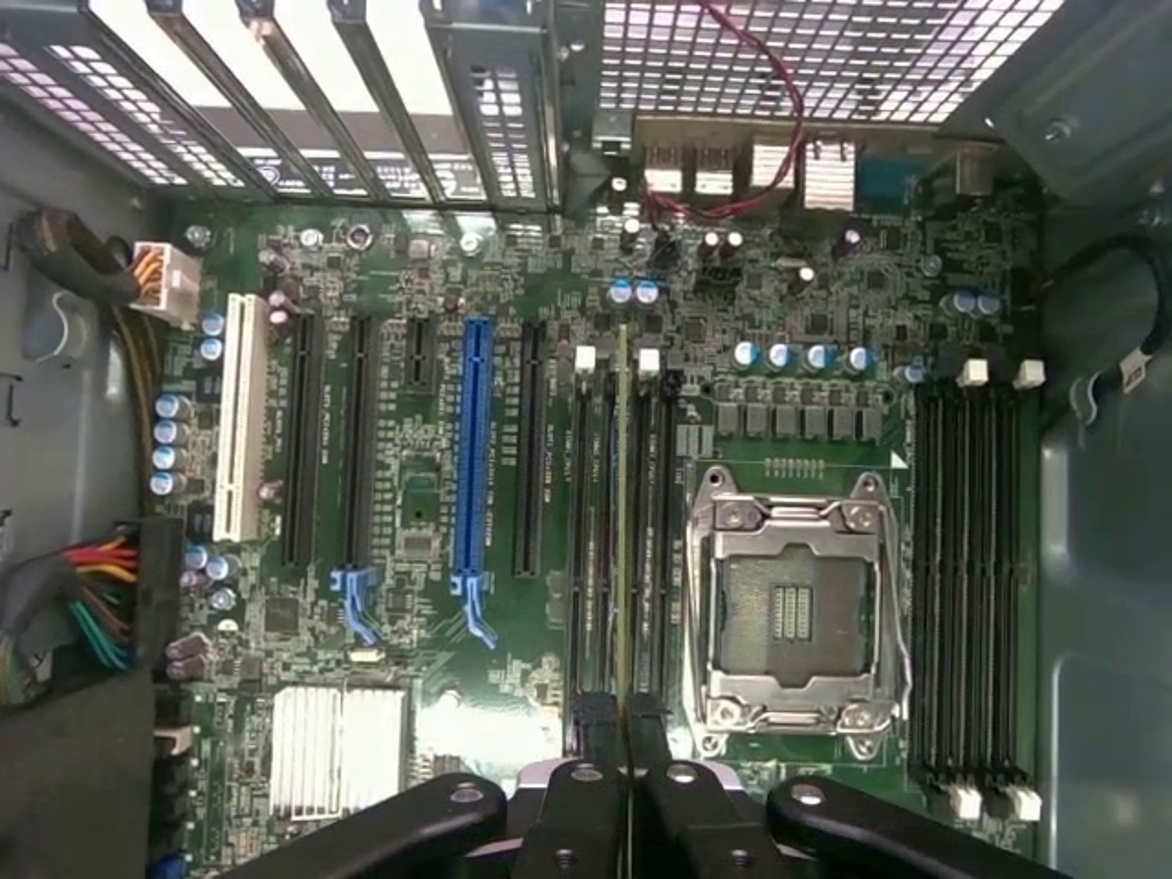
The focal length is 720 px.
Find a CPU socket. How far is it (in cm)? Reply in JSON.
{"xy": [795, 649], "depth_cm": 25.7}
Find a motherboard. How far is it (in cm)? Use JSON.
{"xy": [495, 467], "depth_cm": 26.2}
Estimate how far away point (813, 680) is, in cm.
25.5
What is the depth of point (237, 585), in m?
0.259
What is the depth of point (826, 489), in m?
0.263
